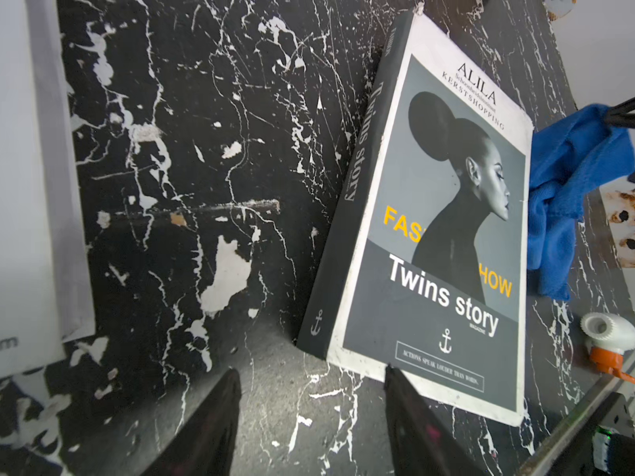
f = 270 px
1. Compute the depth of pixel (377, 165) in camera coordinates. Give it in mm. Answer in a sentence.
The camera is separated from pixel (377, 165) by 167 mm.
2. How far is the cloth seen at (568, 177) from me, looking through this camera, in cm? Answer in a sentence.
The cloth seen at (568, 177) has a depth from the camera of 30.3 cm.
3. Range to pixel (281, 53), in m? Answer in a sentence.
Looking through the camera, pixel (281, 53) is about 0.193 m away.
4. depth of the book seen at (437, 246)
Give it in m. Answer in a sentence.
The book seen at (437, 246) sits 0.180 m from the camera.
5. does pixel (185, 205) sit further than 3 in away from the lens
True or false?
true
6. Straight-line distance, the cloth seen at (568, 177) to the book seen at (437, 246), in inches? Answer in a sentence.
The book seen at (437, 246) lies at a distance from the cloth seen at (568, 177) of about 9.8 in.
